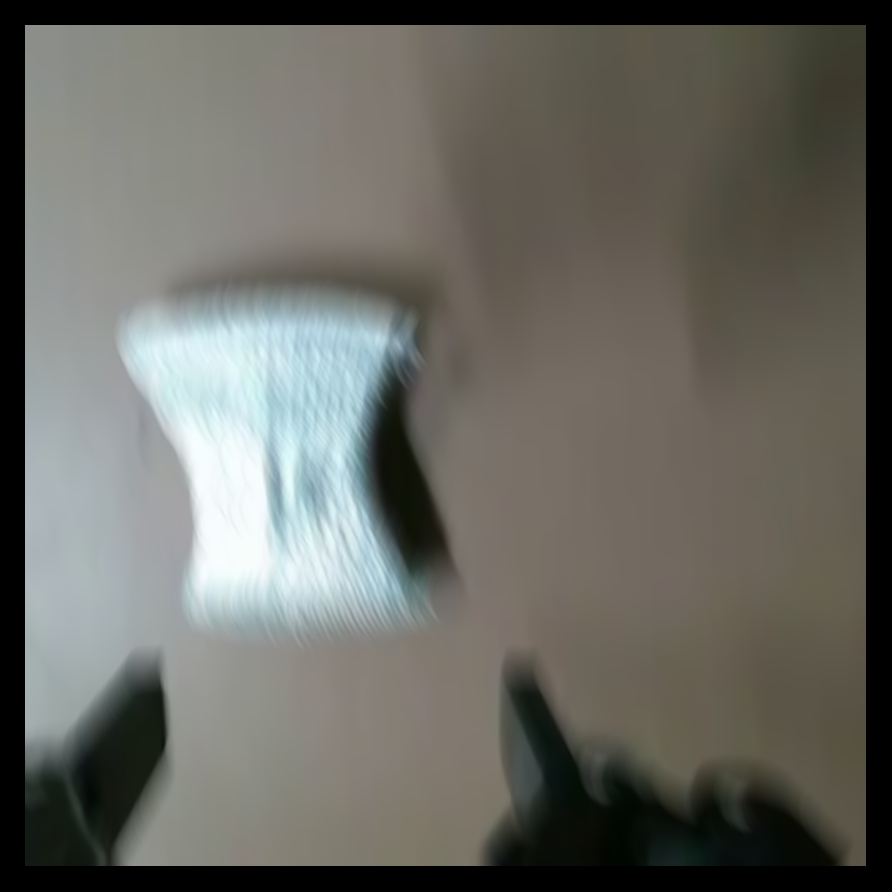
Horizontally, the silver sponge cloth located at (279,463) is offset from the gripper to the left.
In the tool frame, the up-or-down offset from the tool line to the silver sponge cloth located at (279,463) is 4 cm up.
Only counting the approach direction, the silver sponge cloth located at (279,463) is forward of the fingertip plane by 9 cm.
